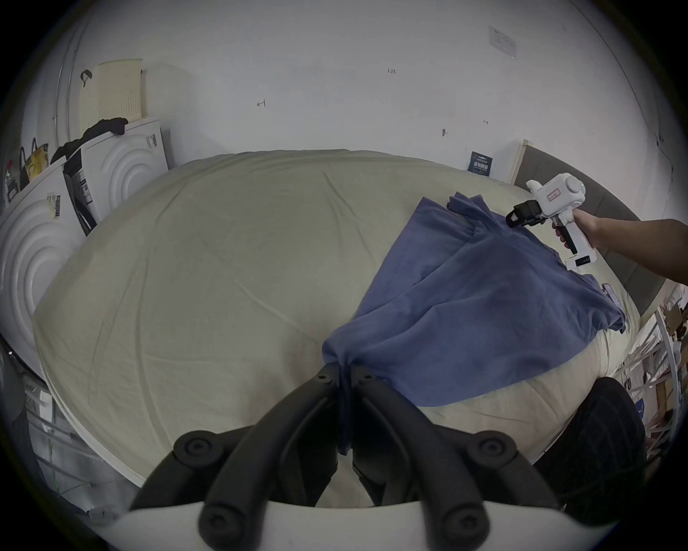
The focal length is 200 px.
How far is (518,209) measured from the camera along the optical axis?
0.33 metres

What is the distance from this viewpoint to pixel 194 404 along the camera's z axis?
12.4 cm

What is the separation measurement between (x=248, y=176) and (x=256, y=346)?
51.9cm

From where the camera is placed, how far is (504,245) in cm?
27.6

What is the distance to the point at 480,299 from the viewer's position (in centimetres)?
20.5

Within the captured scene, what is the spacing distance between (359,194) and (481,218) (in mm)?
264

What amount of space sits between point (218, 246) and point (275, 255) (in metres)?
0.10

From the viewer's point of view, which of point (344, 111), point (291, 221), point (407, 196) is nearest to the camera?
point (291, 221)

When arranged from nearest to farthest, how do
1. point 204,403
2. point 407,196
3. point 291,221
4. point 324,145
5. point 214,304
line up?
point 204,403 < point 214,304 < point 291,221 < point 407,196 < point 324,145

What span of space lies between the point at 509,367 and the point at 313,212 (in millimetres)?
371

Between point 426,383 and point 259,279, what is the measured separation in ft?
0.69

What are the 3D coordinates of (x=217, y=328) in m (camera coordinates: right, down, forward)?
(-0.132, 0.054, 0.182)

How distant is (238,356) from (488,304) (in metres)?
0.28

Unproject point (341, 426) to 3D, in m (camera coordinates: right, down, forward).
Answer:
(-0.001, 0.071, 0.079)

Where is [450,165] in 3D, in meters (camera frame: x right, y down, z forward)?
(0.631, -0.654, 0.986)

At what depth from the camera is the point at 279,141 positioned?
0.88 m

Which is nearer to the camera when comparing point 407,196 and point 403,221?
point 403,221

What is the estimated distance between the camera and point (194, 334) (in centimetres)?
17.2

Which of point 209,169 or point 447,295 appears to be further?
point 209,169

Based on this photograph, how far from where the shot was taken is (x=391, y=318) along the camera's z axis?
0.615ft

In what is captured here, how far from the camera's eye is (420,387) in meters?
0.15

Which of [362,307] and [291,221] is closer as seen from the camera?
[362,307]

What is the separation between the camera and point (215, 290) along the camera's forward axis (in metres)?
0.22
